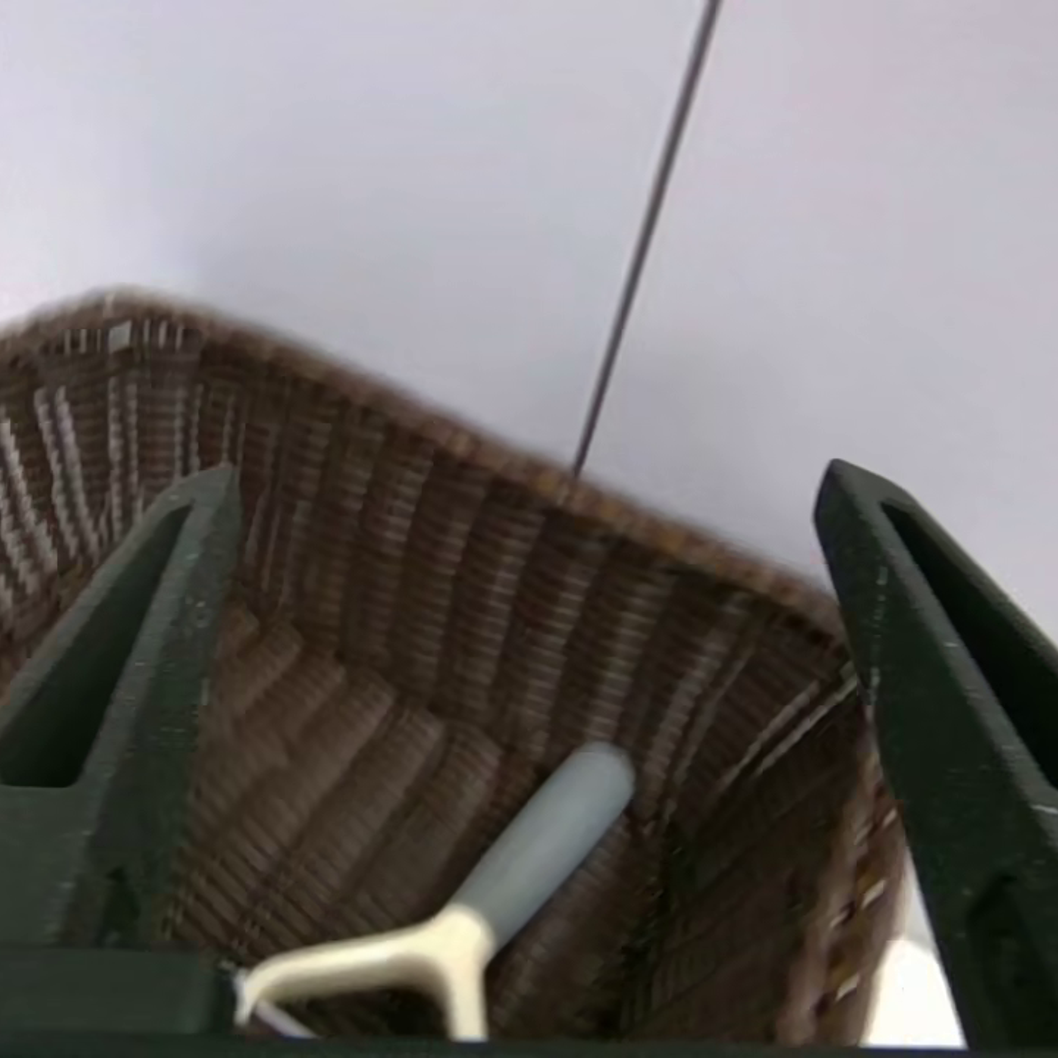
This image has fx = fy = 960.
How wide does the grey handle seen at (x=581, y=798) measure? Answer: Approximately 1.0 inches
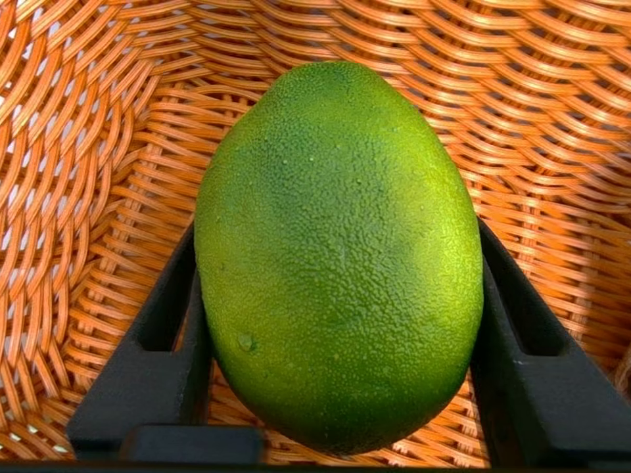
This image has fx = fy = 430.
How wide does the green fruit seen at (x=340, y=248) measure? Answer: Approximately 2.4 inches
